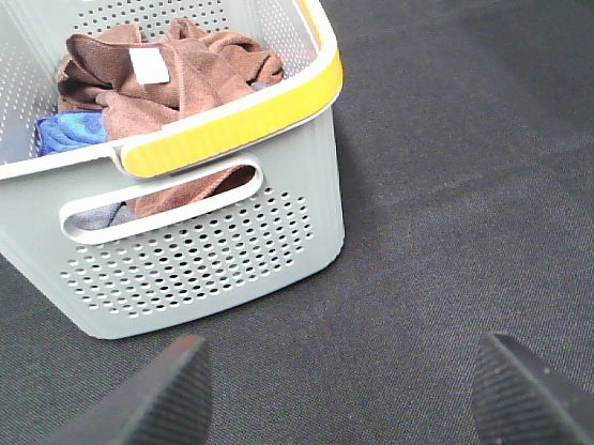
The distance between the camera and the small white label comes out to 47 centimetres.
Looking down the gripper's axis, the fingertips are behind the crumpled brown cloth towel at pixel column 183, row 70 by 38 centimetres.
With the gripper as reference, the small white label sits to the left.
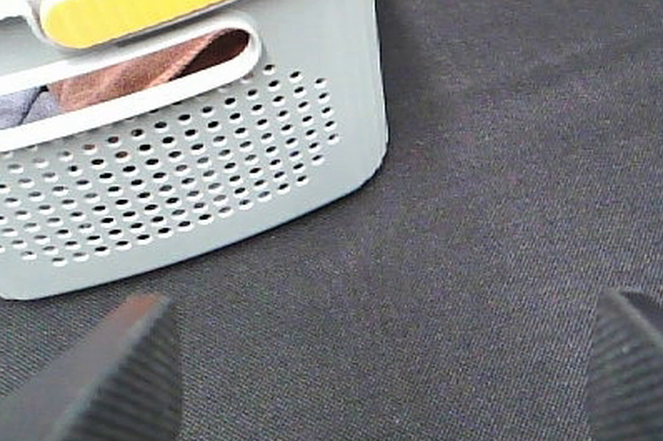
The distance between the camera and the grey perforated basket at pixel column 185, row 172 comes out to 37 centimetres.
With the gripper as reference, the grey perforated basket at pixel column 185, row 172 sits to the left.
